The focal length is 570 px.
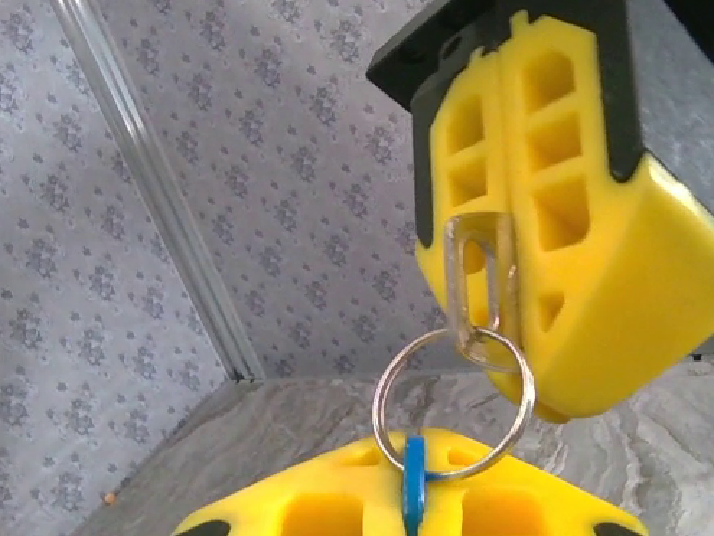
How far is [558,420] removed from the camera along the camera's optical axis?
88 millimetres

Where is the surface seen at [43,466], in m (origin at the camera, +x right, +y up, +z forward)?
(-0.364, -0.231, 0.692)

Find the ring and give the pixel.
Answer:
(453, 399)

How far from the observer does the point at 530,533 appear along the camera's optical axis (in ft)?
0.23

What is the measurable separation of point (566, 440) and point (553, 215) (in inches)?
20.58

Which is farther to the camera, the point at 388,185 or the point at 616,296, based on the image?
the point at 388,185

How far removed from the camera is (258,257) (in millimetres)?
870

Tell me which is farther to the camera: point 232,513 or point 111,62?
point 111,62

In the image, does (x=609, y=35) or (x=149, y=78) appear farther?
(x=149, y=78)

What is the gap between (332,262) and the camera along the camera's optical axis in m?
0.82

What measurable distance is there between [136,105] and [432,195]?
2.690 feet

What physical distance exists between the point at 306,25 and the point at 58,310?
46.6 cm

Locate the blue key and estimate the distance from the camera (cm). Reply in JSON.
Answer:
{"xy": [411, 476], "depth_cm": 7.2}

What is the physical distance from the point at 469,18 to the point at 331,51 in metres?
0.60

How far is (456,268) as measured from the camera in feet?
0.31

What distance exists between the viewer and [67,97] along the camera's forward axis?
2.529 feet

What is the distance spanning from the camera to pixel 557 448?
540mm

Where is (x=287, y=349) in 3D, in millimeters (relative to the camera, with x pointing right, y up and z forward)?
(-110, -131, 934)

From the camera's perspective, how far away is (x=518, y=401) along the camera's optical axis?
0.09 m
